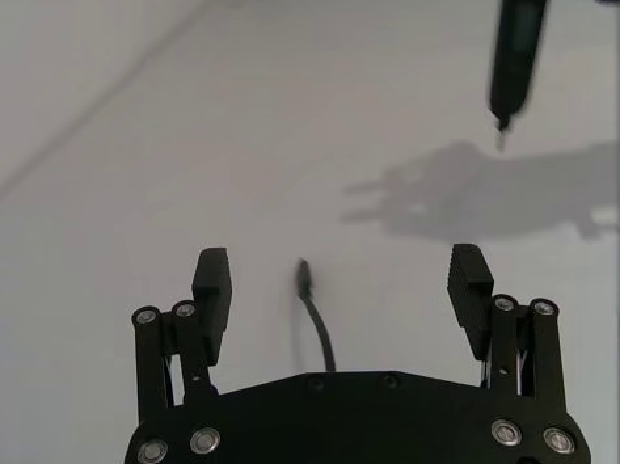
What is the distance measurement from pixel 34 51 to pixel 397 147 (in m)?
0.375

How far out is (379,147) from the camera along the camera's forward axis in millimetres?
425

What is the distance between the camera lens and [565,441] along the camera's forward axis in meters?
0.100

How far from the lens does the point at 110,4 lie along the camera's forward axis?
0.606 meters

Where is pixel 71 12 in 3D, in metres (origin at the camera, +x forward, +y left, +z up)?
(0.553, 0.259, 0.238)

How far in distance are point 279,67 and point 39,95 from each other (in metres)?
0.250

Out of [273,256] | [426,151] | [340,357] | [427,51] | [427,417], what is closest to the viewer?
[427,417]

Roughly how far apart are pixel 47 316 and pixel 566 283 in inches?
12.40

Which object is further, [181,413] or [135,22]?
[135,22]

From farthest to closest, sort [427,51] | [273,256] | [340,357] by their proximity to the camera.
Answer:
[427,51], [273,256], [340,357]

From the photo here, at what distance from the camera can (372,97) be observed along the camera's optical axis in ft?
1.618

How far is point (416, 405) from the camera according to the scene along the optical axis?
4.20 inches

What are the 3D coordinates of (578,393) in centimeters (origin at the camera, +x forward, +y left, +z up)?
(24.5, -12.9, -7.7)

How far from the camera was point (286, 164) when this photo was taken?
1.368 feet

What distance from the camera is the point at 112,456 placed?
24.6 centimetres

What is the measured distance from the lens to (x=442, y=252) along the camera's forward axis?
325 mm

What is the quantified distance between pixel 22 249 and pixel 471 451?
375 mm

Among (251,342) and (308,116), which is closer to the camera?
(251,342)

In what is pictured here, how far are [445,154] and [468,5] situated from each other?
12.87 inches

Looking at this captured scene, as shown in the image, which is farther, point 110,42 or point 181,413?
point 110,42

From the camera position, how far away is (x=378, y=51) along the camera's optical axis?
22.53 inches

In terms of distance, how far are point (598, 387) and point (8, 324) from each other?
1.106 feet

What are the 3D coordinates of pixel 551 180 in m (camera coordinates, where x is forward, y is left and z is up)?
(0.361, -0.172, 0.037)
